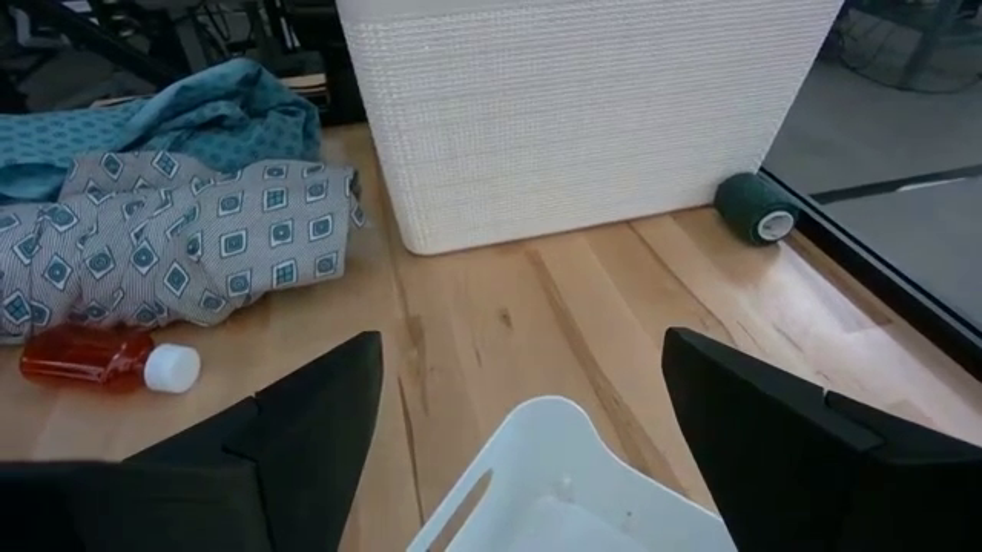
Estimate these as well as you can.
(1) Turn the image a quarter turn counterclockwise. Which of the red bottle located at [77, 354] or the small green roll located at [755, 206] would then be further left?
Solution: the small green roll
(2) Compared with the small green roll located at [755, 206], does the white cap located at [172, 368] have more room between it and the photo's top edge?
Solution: yes
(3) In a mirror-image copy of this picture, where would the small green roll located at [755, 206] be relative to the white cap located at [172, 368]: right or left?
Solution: left
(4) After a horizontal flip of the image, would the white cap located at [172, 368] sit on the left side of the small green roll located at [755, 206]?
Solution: no
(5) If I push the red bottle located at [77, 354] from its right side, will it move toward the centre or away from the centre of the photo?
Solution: away from the centre
